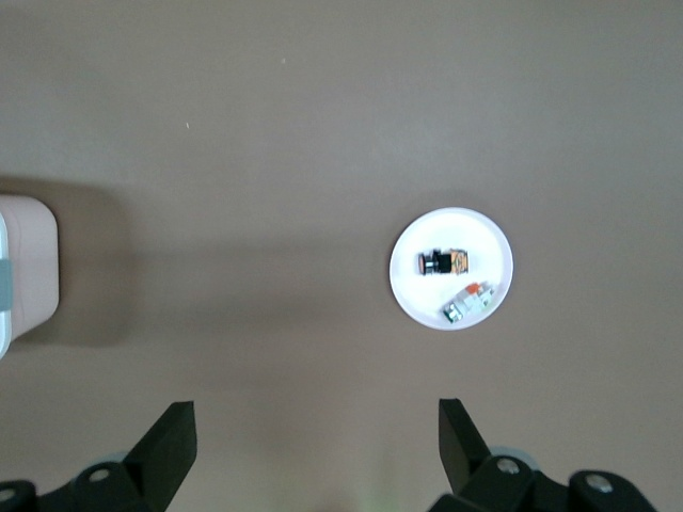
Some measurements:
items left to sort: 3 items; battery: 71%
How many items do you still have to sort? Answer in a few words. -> 3 items left.
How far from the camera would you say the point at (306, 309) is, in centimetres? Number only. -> 64.8
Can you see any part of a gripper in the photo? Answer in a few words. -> Yes, along the bottom edge.
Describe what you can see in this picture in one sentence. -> Two small bottle-like items lie on a round white plate on a plain grey-brown surface, with part of a pale container at the left edge and dark gripper parts along the bottom.
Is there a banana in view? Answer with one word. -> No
